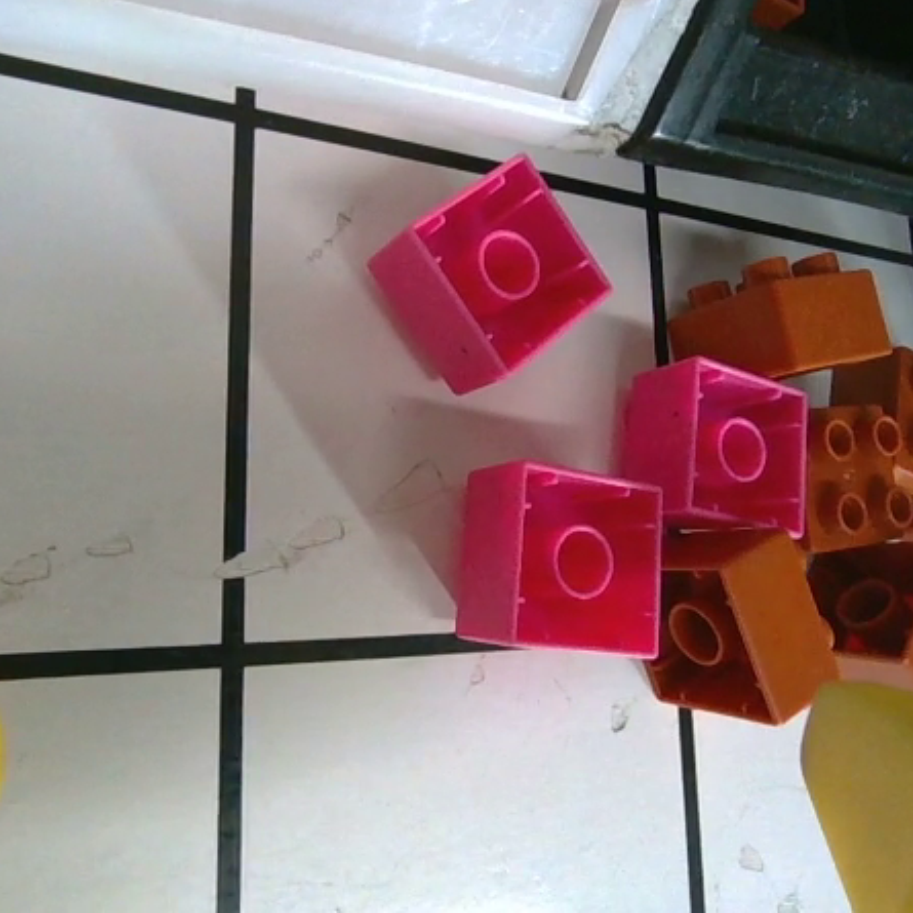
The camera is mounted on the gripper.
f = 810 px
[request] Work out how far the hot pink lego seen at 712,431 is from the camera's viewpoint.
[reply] 0.164 m
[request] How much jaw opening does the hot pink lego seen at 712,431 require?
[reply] 0.037 m
